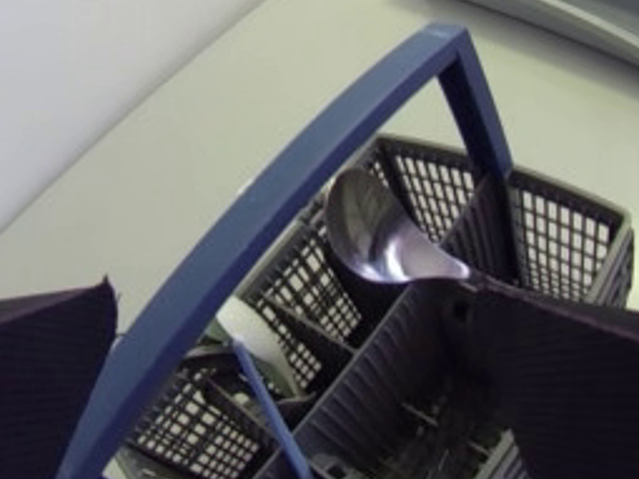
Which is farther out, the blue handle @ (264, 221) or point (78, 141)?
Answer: point (78, 141)
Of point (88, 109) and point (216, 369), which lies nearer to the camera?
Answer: point (216, 369)
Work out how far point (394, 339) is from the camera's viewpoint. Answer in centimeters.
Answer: 24.8
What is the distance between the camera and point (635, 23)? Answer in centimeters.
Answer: 43.8
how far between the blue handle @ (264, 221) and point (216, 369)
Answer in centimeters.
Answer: 12.7
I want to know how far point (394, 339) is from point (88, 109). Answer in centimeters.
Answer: 55.4
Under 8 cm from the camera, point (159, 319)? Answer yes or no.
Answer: no
